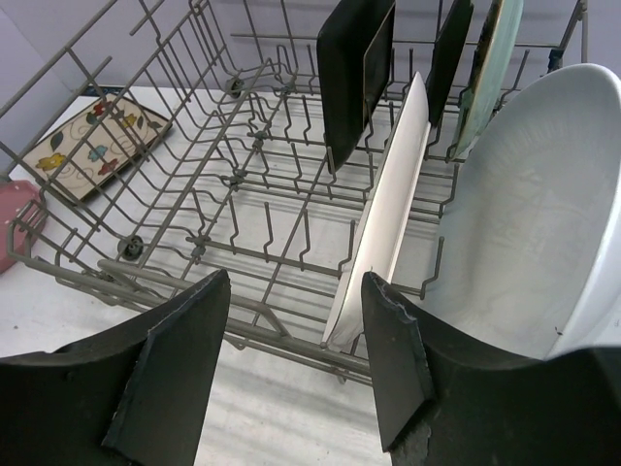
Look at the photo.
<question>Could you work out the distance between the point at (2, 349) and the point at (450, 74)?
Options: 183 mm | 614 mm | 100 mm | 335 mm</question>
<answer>614 mm</answer>
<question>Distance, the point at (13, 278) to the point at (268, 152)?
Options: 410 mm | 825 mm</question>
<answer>410 mm</answer>
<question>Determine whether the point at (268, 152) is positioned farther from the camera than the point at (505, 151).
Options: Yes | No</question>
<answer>Yes</answer>
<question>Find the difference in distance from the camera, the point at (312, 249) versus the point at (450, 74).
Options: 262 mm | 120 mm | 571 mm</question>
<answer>120 mm</answer>
